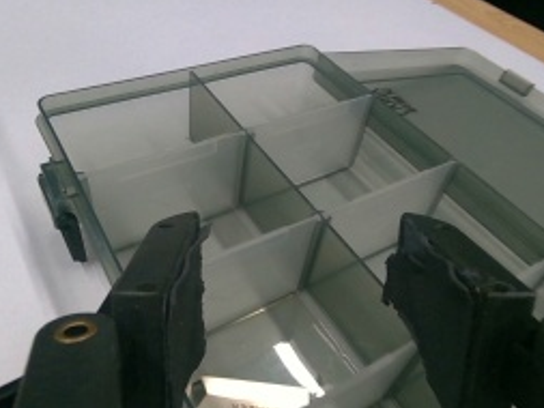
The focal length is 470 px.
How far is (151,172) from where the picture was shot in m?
0.165

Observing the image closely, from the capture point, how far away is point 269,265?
153 mm

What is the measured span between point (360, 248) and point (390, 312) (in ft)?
0.197

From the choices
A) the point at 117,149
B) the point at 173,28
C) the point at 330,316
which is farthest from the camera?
the point at 173,28

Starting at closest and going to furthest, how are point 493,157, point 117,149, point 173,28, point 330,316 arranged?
point 330,316 < point 117,149 < point 493,157 < point 173,28

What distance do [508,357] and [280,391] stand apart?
9.4cm

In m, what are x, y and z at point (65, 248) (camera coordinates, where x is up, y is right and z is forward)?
(-0.018, -0.082, 0.182)

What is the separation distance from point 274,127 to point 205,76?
0.046 metres

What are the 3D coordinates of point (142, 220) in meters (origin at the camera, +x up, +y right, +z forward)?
(-0.006, -0.050, 0.178)

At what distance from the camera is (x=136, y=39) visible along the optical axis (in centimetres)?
30.3

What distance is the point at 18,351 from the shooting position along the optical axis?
15.0 centimetres

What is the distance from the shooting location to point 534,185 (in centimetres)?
24.1

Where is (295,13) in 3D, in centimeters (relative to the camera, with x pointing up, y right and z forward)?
(14.2, 1.7, 35.5)

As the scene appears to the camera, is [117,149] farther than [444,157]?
Yes

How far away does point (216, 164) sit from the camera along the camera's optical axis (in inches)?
7.03

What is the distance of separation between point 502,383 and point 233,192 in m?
0.139

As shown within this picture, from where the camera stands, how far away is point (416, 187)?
0.569ft

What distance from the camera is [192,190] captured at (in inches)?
7.16

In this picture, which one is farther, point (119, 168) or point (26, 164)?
point (26, 164)

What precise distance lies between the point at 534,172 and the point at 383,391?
164mm

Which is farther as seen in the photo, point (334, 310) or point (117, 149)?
point (117, 149)

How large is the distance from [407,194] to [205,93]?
9.1 centimetres

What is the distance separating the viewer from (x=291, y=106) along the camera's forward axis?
24.3 cm
